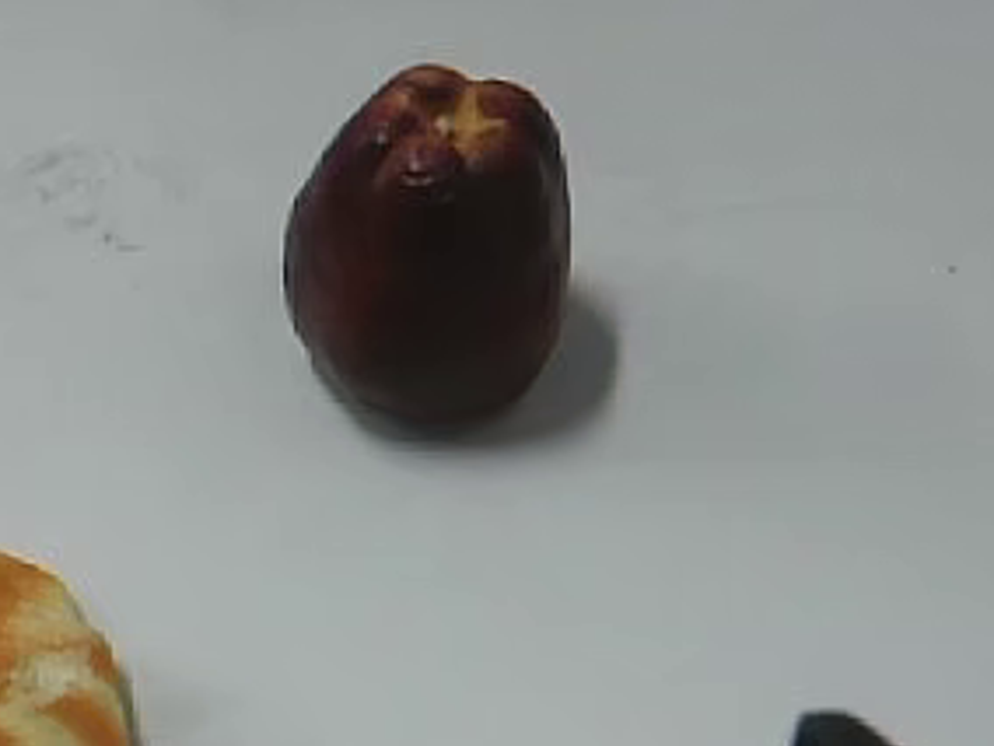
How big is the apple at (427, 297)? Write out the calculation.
Real span ≈ 8.5 cm
Opposite edges: (427, 64), (427, 425)
Apparent span = 425 − 64 = 361 px
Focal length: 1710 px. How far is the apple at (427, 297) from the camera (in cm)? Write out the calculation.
Depth = focal length × real span / apparent span = 1710 × 8.5 / 361 = 40.3 cm
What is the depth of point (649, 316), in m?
0.453
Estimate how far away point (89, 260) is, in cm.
47.7
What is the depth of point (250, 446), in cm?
43.3
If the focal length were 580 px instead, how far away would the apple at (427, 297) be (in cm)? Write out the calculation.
Depth = focal length × real span / apparent span = 580 × 8.5 / 361 = 13.7 cm
